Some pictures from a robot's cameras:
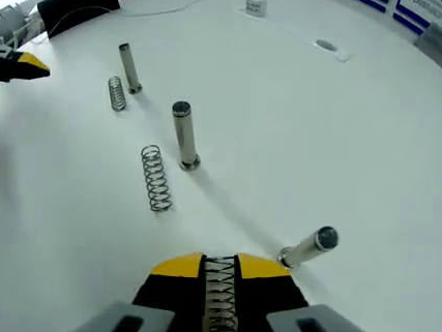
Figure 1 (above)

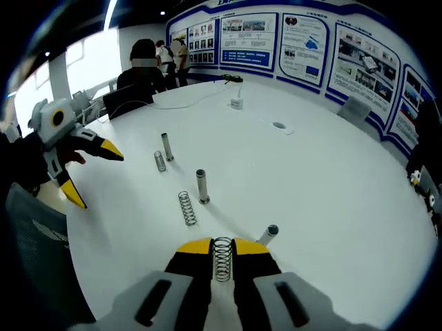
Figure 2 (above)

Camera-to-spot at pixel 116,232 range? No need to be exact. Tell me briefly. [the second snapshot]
Around 6 inches.
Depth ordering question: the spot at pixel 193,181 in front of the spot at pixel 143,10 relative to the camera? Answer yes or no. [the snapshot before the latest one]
yes
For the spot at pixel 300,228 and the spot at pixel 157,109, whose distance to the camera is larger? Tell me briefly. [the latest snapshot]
Farther: the spot at pixel 157,109
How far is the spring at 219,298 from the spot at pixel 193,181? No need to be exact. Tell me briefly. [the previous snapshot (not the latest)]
Best guess: 3 inches.
